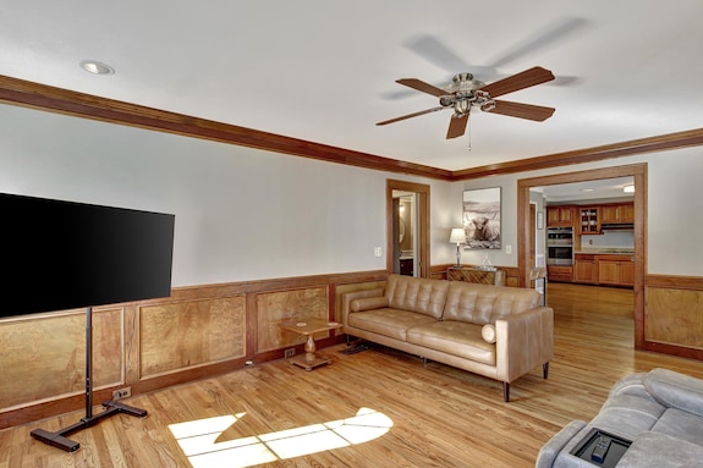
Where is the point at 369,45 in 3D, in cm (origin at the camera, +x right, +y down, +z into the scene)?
(11, -114, 219)

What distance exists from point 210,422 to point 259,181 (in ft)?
7.93

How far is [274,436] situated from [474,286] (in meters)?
2.63

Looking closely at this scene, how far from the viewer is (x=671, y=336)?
4219 millimetres

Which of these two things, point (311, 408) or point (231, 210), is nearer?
point (311, 408)

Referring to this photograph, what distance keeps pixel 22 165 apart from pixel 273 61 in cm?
209

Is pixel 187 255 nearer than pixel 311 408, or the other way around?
pixel 311 408

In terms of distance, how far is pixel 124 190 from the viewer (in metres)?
3.11

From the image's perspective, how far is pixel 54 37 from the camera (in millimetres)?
2061

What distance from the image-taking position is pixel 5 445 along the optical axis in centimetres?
234

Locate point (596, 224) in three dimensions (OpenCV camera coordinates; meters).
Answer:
(6.73, -0.27, 9.98)

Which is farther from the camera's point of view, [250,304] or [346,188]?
[346,188]

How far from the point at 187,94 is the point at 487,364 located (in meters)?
3.39

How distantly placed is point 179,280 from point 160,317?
369 millimetres

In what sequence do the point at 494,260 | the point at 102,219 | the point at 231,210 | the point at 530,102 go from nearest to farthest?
the point at 102,219, the point at 530,102, the point at 231,210, the point at 494,260

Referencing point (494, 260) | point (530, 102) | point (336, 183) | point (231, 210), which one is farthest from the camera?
point (494, 260)

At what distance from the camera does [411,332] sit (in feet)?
12.2

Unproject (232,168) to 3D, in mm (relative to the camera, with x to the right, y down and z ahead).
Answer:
(-1265, -701, 3784)

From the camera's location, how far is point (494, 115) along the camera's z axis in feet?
11.2

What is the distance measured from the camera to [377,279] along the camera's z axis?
522 cm

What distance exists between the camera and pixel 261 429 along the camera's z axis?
2.59 meters

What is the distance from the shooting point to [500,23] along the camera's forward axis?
1985 millimetres

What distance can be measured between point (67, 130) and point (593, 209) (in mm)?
11488
